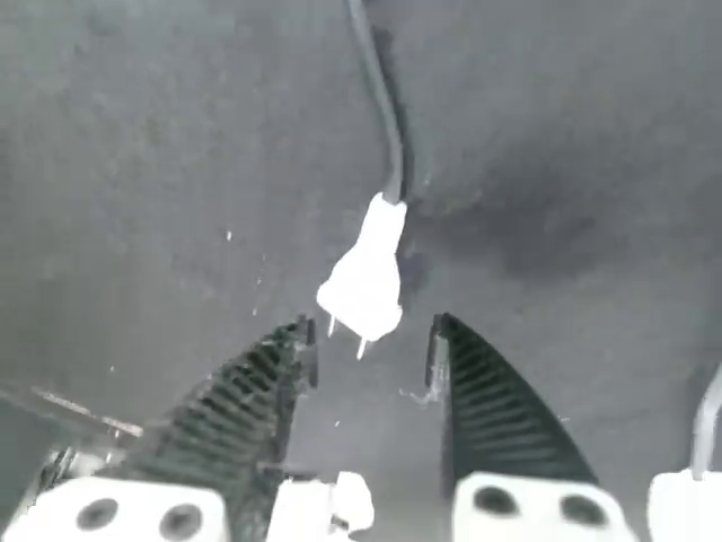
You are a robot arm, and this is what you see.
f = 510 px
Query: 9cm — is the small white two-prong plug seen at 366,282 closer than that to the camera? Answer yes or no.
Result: no
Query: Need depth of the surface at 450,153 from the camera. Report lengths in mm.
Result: Approximately 123mm.
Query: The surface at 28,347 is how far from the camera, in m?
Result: About 0.217m from the camera.
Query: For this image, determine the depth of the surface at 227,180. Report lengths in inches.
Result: The camera is 5.5in from the surface at 227,180.
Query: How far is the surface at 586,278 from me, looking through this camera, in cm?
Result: Depth: 14.5cm.
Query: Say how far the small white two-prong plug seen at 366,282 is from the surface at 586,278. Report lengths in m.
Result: ~0.063m
